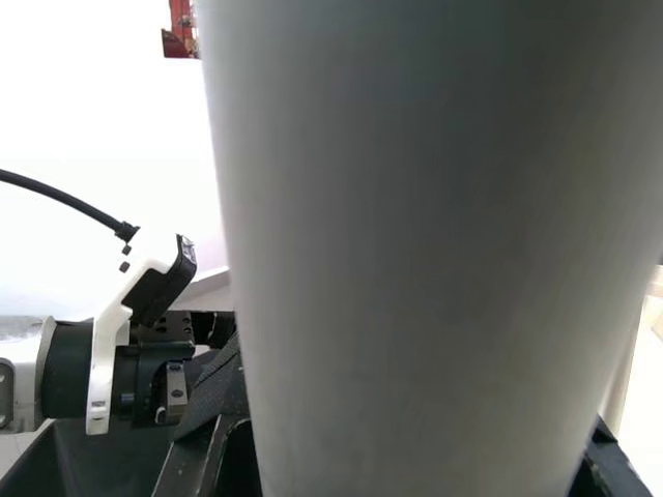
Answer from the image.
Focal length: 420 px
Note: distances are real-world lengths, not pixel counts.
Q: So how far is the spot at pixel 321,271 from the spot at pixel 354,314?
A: My estimate is 0.7 centimeters.
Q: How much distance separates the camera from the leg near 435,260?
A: Roughly 4.7 centimeters from the viewpoint.
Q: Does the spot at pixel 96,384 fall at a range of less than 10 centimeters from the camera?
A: No.
